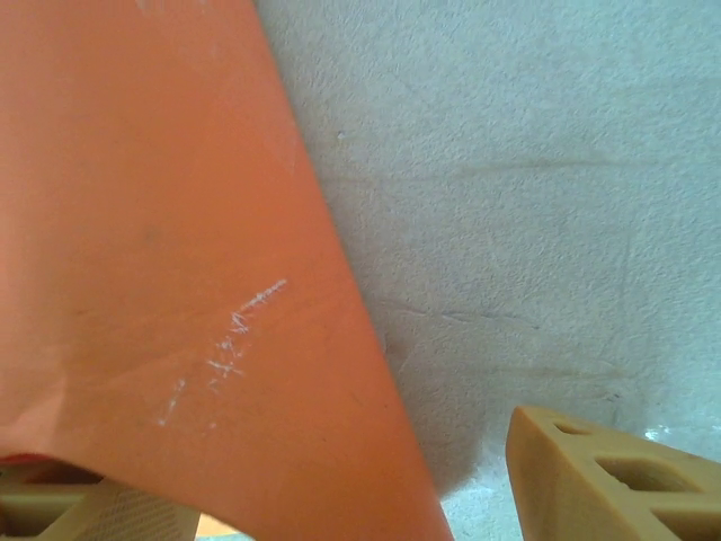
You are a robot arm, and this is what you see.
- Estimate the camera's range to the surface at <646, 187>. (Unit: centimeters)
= 8.4
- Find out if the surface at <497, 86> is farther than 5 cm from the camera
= yes
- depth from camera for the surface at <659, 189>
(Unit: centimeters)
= 8.4
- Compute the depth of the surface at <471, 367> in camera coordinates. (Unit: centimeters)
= 10.1
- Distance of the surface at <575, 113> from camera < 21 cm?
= yes
